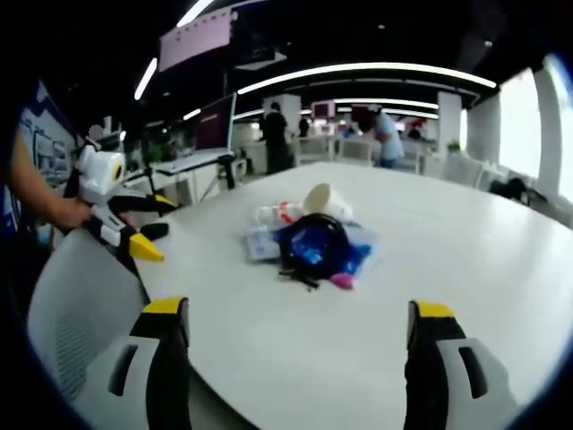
Does the white paper cup at pixel (323, 201) measure less than 0.98in from side to side? Reply YES or NO. NO.
What's the camera's distance to the white paper cup at pixel (323, 201) in inches? A rough figure will do. Number only. 13
Tell me how long the white paper cup at pixel (323, 201) is, end to end. [inches] A rough figure will do. Number only. 4
